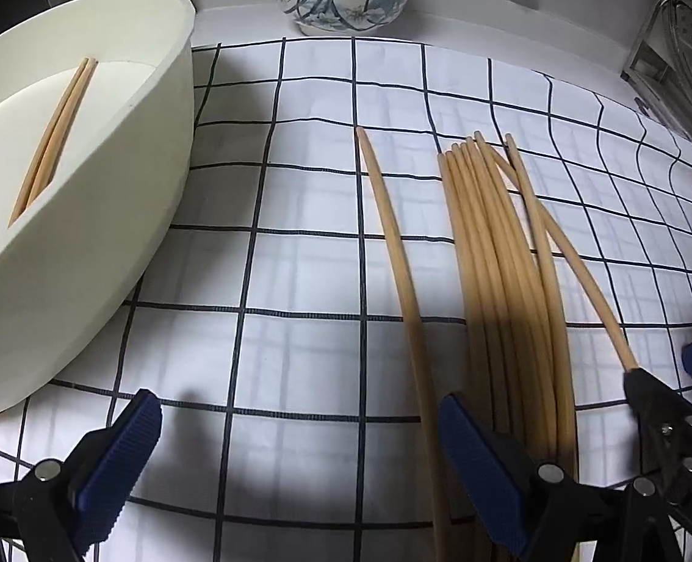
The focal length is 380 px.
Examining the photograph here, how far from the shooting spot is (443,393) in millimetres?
133

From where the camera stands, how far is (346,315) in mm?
145

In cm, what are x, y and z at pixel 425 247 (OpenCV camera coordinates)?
(3.5, -1.5, 16.3)

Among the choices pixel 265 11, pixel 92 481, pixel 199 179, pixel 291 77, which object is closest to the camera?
pixel 92 481

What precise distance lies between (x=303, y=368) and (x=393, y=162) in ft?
0.38

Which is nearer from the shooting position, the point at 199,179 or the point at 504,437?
the point at 504,437

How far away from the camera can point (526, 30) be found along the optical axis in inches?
12.72

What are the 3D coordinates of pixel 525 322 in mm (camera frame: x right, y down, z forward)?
(77, 17, 146)

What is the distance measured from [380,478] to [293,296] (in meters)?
0.08

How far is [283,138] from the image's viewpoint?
189 millimetres

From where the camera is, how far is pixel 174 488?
105 mm

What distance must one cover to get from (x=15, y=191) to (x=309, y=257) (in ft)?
0.53

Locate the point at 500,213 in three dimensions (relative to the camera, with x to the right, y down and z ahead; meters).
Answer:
(0.078, -0.034, 0.174)

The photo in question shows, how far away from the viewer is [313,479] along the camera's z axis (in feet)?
0.37

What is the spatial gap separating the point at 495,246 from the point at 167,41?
20.5 cm

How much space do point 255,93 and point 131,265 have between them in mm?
142

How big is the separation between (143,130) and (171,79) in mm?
22

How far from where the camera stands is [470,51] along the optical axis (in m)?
0.28

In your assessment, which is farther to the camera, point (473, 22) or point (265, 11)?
point (473, 22)

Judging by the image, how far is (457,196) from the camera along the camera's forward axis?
178 millimetres

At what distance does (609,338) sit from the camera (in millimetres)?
151

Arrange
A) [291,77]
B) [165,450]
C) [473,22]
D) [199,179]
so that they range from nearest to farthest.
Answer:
[165,450], [199,179], [291,77], [473,22]

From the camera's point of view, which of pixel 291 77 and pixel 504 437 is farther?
pixel 291 77
